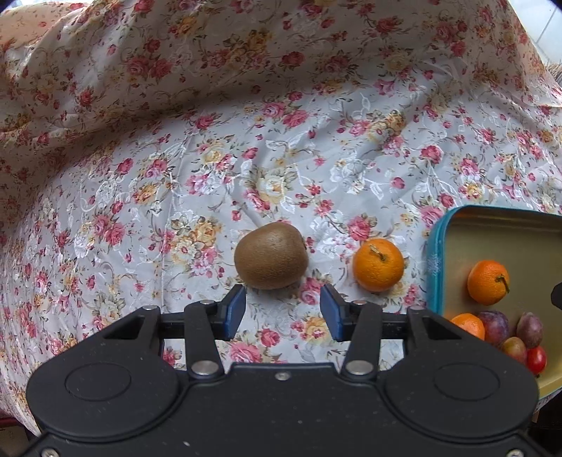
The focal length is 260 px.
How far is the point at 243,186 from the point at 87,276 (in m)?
0.21

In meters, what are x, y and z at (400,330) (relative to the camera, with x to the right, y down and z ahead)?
(0.046, 0.040, 0.090)

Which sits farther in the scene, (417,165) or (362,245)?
(417,165)

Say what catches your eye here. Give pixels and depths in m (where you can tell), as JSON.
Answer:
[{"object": "gold tray", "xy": [499, 232], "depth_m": 0.213}, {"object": "brown kiwi", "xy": [270, 255], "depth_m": 0.189}, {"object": "orange", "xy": [378, 264], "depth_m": 0.190}, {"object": "floral cloth", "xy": [281, 123], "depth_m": 0.271}, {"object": "small red tomato", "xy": [536, 359]}]

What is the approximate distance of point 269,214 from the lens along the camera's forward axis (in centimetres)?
24.1

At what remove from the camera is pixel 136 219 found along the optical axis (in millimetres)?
254

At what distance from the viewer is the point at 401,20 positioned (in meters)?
0.20

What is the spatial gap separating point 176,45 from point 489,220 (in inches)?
15.06

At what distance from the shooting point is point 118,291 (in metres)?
0.23

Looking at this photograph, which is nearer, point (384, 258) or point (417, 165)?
point (384, 258)

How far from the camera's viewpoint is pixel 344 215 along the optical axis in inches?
9.29

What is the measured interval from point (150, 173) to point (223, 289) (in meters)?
0.16

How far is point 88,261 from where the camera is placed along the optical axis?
0.803ft

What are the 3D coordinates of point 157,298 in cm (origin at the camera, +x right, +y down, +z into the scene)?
(-12.2, 6.8, 22.7)

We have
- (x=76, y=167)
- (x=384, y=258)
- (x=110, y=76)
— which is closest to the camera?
(x=384, y=258)

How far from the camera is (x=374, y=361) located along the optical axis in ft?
0.20

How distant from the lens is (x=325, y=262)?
0.737ft

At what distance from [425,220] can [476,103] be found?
0.23 m
